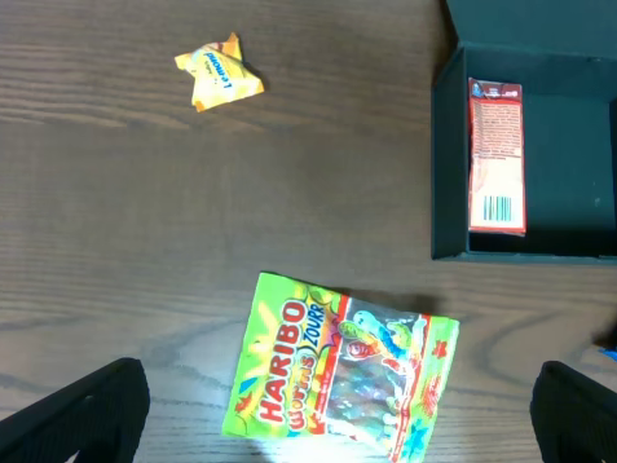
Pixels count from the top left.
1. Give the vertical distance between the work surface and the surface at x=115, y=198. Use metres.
0.000 meters
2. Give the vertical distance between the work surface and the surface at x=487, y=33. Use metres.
0.074 meters
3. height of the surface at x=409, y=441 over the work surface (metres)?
0.031 meters
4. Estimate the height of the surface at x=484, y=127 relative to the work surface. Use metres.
0.048 meters
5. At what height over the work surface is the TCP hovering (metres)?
0.306 meters
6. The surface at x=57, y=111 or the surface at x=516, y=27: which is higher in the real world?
The surface at x=516, y=27
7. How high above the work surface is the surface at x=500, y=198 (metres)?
0.047 meters
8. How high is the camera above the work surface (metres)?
0.405 meters
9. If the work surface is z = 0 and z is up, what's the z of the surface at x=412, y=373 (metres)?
0.035 meters
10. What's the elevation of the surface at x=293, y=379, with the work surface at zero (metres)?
0.028 meters
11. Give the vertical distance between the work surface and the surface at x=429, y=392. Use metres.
0.033 meters
